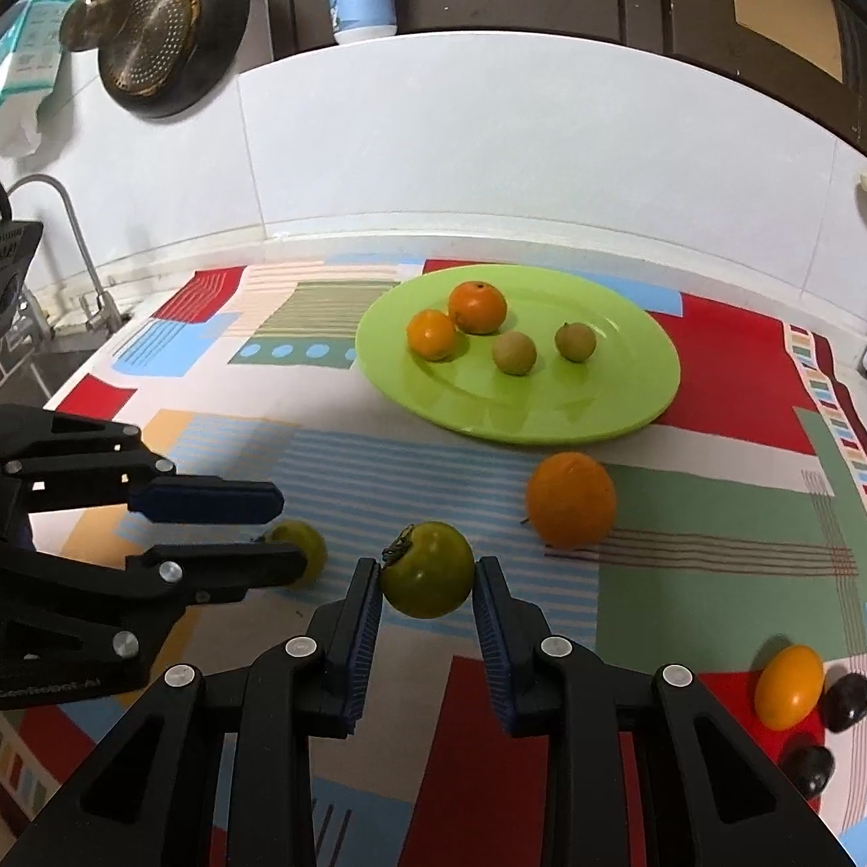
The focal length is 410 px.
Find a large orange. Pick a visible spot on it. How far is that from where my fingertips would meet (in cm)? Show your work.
Where the fingertips would meet: at (430, 572), depth ≈ 12.9 cm
Large orange: at (571, 501), depth ≈ 15.0 cm
Ahead = object depth − fingertip depth = 15.0 − 12.9 = 2.1 cm
Right of the fingertips ≈ 5.4 cm
Down from the fingertips ≈ -2.1 cm
Distance = √(ahead² + right² + down²) = √(2.1² + 5.4² + (-2.1)²) = 6.2 cm
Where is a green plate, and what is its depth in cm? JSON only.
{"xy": [607, 395], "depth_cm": 22.0}
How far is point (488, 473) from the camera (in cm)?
19.9
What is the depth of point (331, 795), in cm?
10.5
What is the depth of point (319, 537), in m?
0.16
